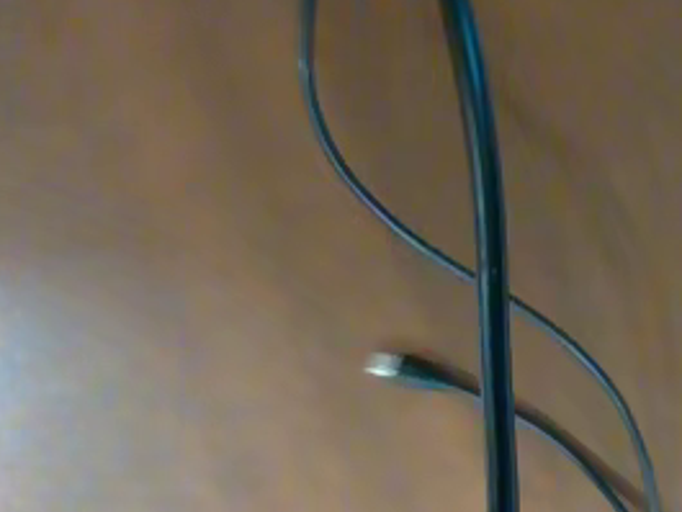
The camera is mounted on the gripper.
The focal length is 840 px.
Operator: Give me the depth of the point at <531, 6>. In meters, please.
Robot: 0.323 m
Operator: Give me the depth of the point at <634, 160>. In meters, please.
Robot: 0.305 m
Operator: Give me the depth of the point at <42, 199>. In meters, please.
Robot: 0.344 m
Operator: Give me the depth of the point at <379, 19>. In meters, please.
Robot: 0.333 m
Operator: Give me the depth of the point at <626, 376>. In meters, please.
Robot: 0.292 m
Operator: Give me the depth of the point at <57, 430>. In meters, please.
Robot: 0.327 m
